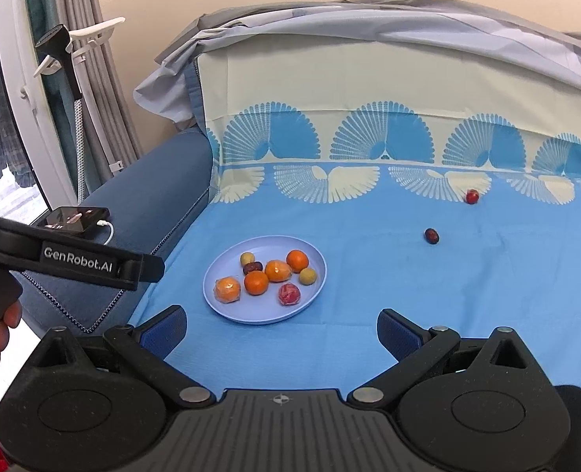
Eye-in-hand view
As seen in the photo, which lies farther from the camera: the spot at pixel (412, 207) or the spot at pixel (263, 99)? The spot at pixel (263, 99).
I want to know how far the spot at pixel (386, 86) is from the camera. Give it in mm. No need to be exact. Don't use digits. Six hundred forty-four millimetres.
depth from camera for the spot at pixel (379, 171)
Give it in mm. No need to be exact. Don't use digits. Seven hundred eleven millimetres.
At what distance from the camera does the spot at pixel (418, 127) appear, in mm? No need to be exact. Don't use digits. Six hundred sixty-seven millimetres.
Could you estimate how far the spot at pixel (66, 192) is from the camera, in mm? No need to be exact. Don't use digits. Nine hundred twenty-nine millimetres.
